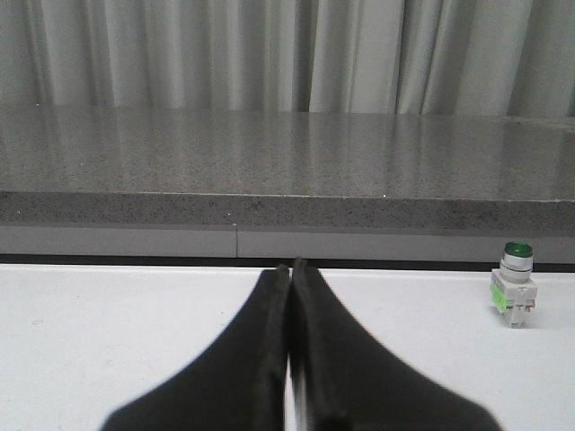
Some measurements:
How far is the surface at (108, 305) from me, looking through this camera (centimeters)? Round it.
47
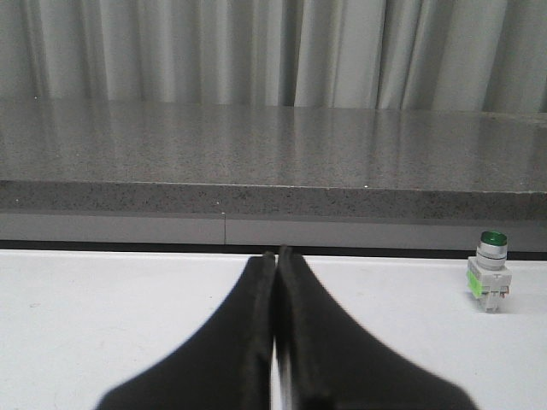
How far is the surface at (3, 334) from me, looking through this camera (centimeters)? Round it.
39
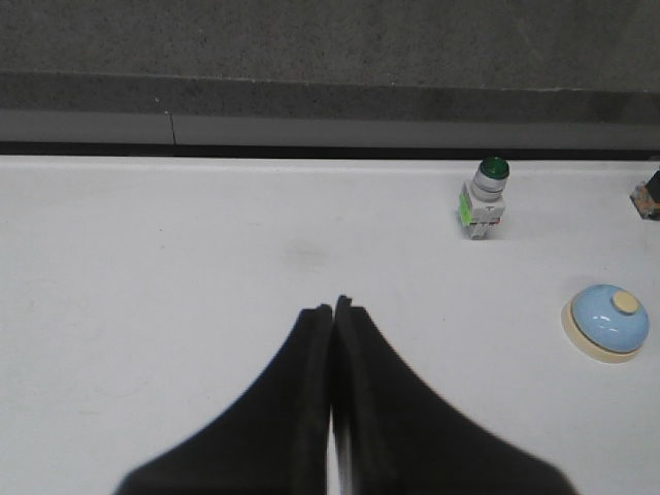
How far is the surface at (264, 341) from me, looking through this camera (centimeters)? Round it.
40
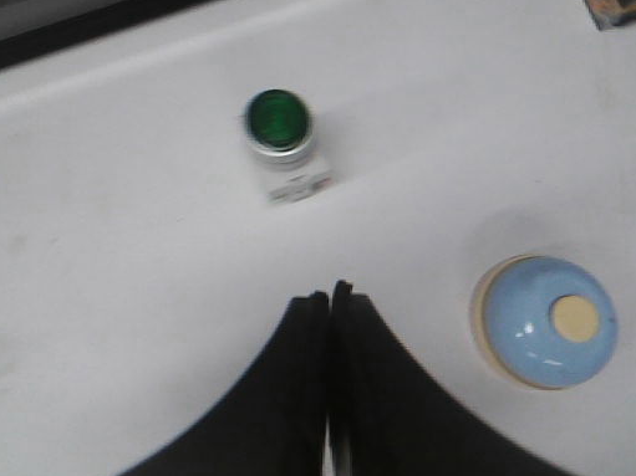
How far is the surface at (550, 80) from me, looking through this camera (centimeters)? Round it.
32
